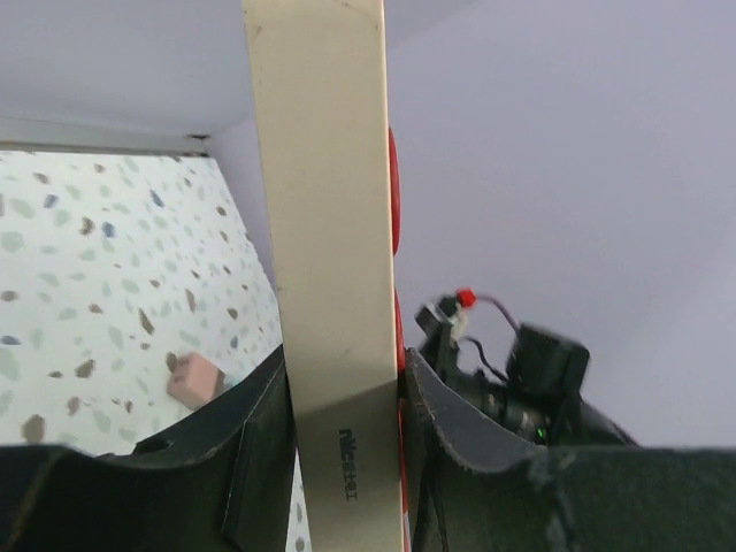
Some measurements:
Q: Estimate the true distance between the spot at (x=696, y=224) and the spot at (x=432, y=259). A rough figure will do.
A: about 35 cm
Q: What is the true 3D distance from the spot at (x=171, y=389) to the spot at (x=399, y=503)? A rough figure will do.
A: about 34 cm
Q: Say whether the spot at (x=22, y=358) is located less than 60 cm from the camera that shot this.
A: yes
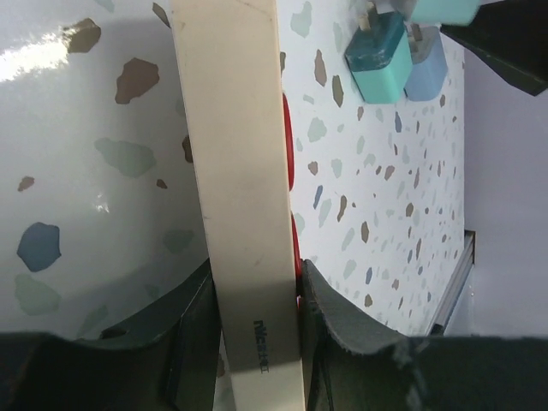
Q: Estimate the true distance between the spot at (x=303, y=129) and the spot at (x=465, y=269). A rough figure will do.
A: about 53 cm
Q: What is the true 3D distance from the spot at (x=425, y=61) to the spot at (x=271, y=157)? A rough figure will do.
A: about 22 cm
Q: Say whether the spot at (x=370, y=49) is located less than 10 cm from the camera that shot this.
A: no
